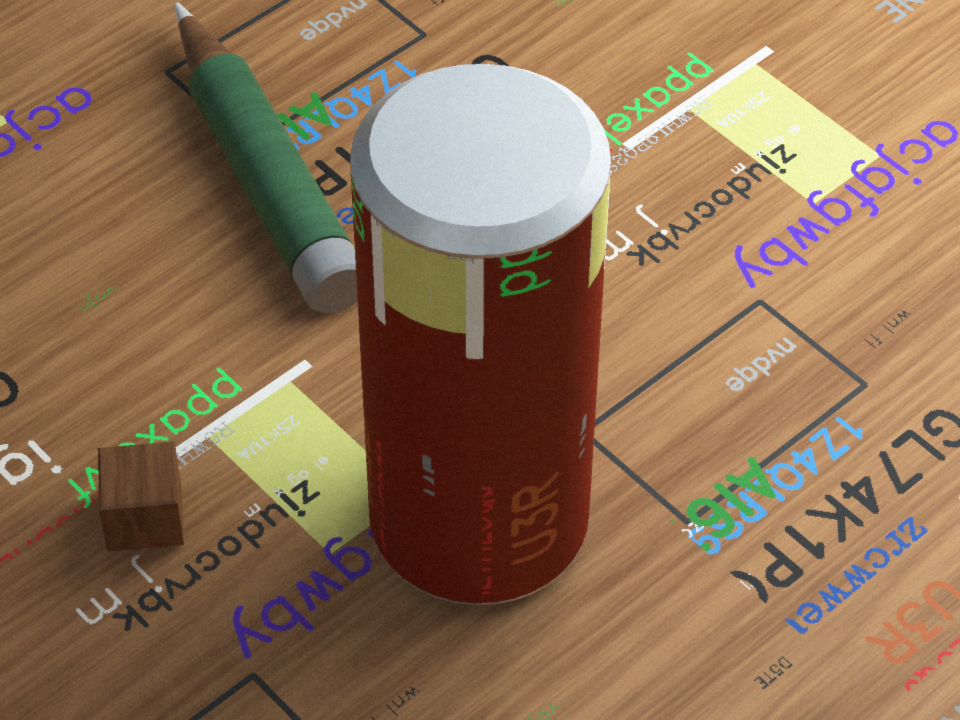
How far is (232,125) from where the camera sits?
68.8 centimetres

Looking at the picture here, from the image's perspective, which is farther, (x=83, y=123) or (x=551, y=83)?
(x=83, y=123)

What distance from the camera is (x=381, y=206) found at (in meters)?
0.515

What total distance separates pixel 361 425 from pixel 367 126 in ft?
0.443

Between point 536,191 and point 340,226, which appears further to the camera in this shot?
point 340,226

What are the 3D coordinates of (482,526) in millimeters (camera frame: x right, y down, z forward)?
(1, 38, 583)

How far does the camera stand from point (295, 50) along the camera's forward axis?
72.8cm

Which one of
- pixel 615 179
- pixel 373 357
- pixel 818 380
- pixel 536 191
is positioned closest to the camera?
pixel 536 191

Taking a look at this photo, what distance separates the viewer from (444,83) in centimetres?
53.3

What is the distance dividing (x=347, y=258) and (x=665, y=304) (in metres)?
0.084

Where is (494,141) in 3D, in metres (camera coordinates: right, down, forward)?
(0.003, -0.044, 0.523)

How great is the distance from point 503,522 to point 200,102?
17.8 cm

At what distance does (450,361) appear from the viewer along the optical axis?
53.7 cm

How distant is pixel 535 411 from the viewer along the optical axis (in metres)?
0.554

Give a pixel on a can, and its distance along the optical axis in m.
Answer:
(479, 326), 0.527 m

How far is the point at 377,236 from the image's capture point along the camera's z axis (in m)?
0.520

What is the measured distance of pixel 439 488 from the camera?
1.882ft

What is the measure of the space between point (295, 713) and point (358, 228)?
12.7 centimetres
